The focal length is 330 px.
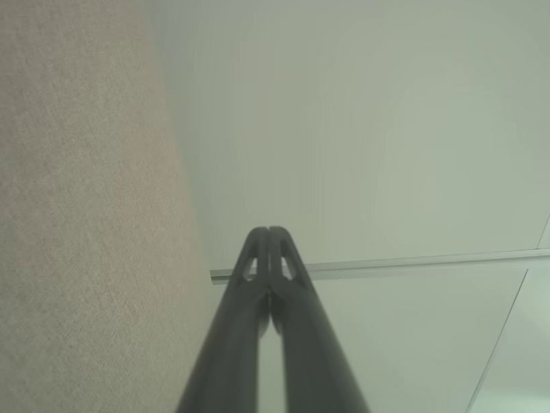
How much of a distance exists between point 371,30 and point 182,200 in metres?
0.533

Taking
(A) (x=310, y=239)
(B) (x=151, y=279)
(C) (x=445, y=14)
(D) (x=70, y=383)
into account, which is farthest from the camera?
(A) (x=310, y=239)

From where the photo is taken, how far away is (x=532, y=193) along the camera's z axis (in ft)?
2.658

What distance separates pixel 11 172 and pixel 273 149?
0.669 meters

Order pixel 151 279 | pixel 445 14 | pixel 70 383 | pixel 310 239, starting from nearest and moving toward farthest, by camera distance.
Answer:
pixel 70 383, pixel 151 279, pixel 445 14, pixel 310 239

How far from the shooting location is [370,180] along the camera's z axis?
840 millimetres

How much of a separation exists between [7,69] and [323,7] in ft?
2.085

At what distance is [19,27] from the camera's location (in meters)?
0.178

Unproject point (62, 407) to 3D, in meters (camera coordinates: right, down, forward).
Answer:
(-0.131, 0.124, 0.196)

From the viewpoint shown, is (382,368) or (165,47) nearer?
(165,47)

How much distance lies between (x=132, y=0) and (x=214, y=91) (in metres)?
0.407

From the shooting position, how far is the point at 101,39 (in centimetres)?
26.5

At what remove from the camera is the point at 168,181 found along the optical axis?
39.3cm

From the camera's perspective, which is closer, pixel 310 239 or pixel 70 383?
pixel 70 383

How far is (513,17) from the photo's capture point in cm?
64.3

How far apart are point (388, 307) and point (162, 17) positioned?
985mm

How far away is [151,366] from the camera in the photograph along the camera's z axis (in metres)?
0.304

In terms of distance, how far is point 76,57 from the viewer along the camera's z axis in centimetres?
22.9

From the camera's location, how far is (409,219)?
34.88 inches

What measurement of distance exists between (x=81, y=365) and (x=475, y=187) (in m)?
0.897

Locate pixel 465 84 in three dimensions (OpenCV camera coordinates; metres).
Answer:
(0.413, -0.266, 0.712)

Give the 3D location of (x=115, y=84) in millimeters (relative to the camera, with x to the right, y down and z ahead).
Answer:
(-136, -105, 282)

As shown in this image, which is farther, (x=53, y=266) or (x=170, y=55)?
(x=170, y=55)
